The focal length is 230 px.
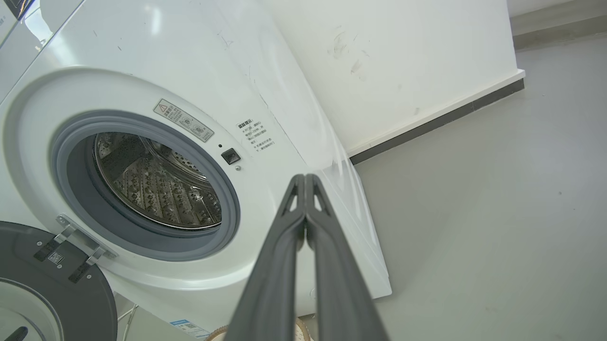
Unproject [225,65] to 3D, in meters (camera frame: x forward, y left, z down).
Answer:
(0.271, 0.090, -0.121)

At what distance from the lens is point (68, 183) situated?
1.331 feet

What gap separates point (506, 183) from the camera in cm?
60.4

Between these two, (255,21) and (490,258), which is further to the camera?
(490,258)

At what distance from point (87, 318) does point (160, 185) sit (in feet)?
1.34

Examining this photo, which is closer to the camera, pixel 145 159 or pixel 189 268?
pixel 189 268

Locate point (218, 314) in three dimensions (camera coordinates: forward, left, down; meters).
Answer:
(0.597, 0.216, 0.381)

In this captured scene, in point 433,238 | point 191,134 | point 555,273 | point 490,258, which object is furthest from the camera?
point 433,238

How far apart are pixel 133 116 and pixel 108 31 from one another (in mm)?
112

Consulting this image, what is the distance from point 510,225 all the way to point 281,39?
2.406ft

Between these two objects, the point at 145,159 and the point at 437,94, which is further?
the point at 437,94

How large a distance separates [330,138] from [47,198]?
2.169ft

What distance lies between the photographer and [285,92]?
0.42 meters

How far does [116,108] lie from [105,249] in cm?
35.5

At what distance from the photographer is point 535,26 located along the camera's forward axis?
100.7cm

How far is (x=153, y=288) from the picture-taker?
544 millimetres

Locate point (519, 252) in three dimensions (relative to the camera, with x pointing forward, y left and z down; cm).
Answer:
(46.7, -45.5, 17.6)

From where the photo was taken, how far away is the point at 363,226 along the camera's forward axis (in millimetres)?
566

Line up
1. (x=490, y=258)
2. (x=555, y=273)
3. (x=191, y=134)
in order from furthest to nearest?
(x=490, y=258) > (x=555, y=273) > (x=191, y=134)

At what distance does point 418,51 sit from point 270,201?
0.76 m

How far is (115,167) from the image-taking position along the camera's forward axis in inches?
24.87

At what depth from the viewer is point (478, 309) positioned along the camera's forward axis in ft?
1.42

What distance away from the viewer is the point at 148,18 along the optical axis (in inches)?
9.78
